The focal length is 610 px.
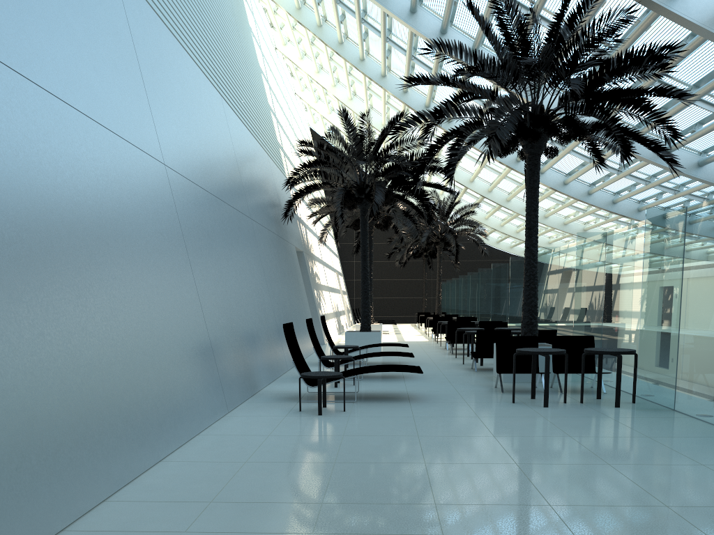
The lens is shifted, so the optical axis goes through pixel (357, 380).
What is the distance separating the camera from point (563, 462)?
5.51 meters

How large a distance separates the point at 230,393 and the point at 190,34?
6.96 m

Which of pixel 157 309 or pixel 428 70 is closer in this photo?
pixel 157 309

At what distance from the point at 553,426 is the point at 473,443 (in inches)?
53.9

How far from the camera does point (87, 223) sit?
5.23 metres

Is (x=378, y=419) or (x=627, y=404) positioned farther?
(x=627, y=404)

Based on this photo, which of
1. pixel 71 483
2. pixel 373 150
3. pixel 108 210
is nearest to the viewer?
pixel 71 483

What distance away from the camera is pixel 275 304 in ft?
43.6

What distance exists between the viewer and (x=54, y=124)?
5039 millimetres

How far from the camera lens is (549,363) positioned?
328 inches

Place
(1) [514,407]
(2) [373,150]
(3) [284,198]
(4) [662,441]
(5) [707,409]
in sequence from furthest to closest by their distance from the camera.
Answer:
1. (3) [284,198]
2. (2) [373,150]
3. (1) [514,407]
4. (5) [707,409]
5. (4) [662,441]

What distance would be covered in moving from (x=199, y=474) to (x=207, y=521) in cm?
117

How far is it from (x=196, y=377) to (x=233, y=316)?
8.40 feet

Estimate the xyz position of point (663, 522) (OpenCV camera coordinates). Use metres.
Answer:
(2.03, 0.94, 4.02)

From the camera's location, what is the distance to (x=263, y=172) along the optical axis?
1578cm

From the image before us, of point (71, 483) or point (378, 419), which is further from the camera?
point (378, 419)

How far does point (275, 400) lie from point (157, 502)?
4.73m

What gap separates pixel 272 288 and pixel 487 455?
863 centimetres

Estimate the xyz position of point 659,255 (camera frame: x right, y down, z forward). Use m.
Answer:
(3.91, -1.62, 7.86)

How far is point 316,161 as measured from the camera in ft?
54.2

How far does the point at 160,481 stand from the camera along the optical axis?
5.02 meters

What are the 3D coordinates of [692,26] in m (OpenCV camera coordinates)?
(5.63, -5.95, 10.21)

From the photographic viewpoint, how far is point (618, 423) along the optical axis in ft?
23.8
